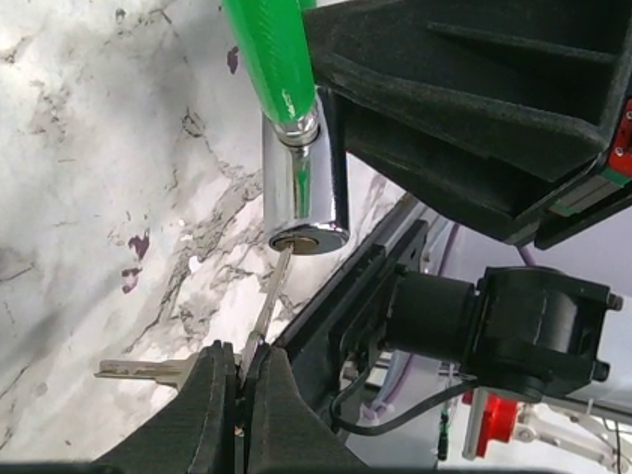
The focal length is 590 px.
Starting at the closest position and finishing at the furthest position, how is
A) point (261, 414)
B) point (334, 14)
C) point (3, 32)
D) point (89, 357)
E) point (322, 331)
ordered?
point (261, 414) → point (3, 32) → point (334, 14) → point (89, 357) → point (322, 331)

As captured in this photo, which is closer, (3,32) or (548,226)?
(3,32)

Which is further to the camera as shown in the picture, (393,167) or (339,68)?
(393,167)

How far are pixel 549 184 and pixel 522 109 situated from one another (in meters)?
0.031

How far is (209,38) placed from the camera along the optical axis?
20.6 centimetres

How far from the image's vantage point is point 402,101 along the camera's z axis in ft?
0.487

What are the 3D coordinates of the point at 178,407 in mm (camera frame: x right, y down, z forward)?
(-24, 29, 98)

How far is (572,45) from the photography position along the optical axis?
6.16 inches

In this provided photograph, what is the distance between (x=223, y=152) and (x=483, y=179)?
0.318 feet

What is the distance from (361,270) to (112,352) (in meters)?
0.240

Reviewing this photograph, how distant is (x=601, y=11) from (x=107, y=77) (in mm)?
131

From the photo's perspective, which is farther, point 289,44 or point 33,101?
point 33,101

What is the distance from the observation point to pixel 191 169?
0.209 meters

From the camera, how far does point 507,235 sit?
0.191 meters

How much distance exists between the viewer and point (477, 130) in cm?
14.7

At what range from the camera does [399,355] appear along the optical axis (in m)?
0.538

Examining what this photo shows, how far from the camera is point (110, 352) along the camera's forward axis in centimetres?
18.3

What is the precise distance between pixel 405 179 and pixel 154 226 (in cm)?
8.3

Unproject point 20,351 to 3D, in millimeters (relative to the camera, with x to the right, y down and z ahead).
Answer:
(-79, 30, 150)

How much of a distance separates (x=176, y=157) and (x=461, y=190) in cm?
9.3

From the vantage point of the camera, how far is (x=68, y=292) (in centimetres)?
16.3

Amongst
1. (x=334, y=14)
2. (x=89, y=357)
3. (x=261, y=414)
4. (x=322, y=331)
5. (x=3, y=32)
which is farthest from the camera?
(x=322, y=331)

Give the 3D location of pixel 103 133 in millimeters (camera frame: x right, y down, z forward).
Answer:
(-60, -29, 166)
